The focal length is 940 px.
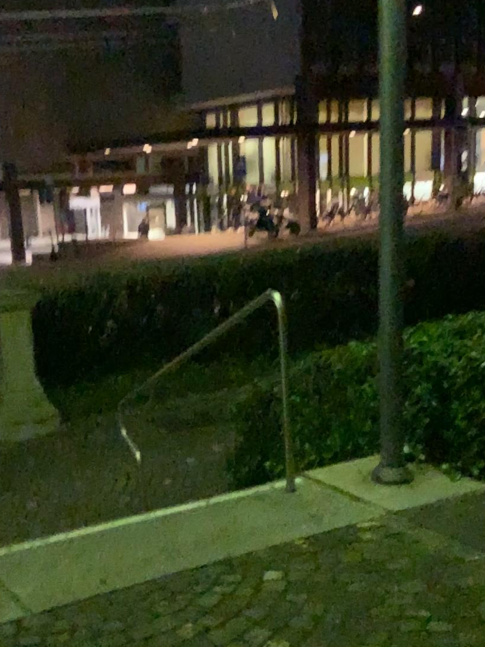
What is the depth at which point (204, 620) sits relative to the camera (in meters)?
3.16

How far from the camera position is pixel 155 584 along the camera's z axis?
11.4ft

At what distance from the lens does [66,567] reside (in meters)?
3.66

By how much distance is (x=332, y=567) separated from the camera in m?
3.56

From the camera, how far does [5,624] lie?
3186 mm

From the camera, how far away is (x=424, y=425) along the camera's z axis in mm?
4959

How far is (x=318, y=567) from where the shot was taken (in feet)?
11.7

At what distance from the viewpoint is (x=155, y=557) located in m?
3.72
